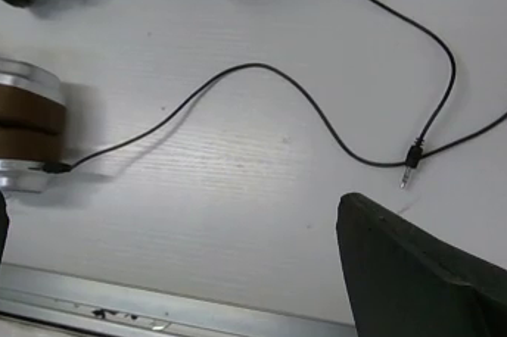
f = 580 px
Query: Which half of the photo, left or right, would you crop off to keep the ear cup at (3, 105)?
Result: right
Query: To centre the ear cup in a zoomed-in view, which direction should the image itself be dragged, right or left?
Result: right
